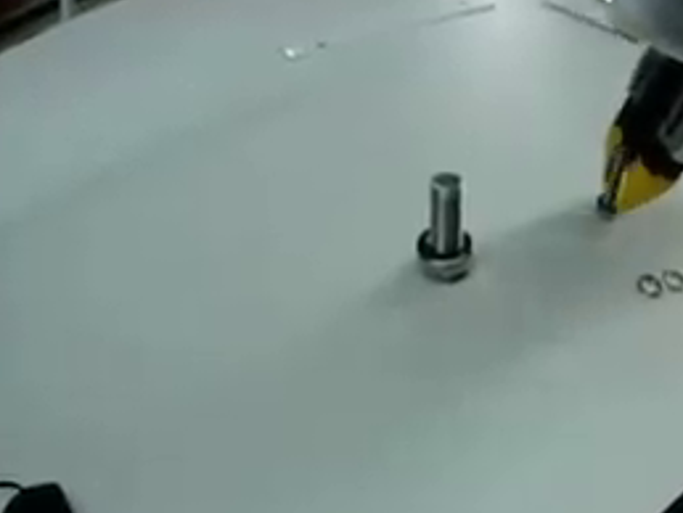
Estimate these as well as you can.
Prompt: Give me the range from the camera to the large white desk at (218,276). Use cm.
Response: 38.3 cm

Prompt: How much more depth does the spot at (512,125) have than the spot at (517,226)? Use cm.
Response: 9.4 cm

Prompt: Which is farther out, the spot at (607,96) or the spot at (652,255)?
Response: the spot at (607,96)

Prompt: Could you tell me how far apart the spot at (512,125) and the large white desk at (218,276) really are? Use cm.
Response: 28.4 cm

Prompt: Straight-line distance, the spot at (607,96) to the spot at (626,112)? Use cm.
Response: 18.5 cm

